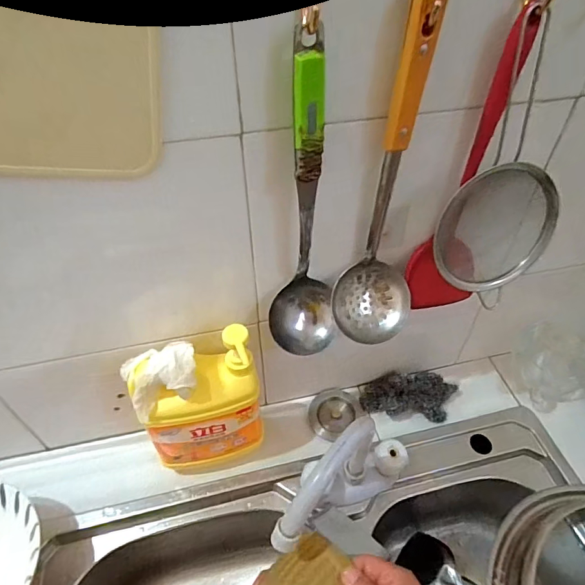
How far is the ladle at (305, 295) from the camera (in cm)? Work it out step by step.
Edges: (297, 28), (305, 356)
True span ≈ 31.6 cm
Span in pixels = √((305 − 297)² + (356 − 28)²) = 328 px
Focal length ≈ 430 px
Depth = focal length × true span ÷ span in pixels = 430 × 31.6 ÷ 328 = 41.4 cm
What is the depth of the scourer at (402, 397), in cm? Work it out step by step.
Edges: (361, 388), (450, 399)
True span ≈ 14.3 cm
Span in pixels = √((450 − 361)² + (399 − 388)²) = 90 px
Depth = focal length × true span ÷ span in pixels = 430 × 14.3 ÷ 90 = 68.3 cm
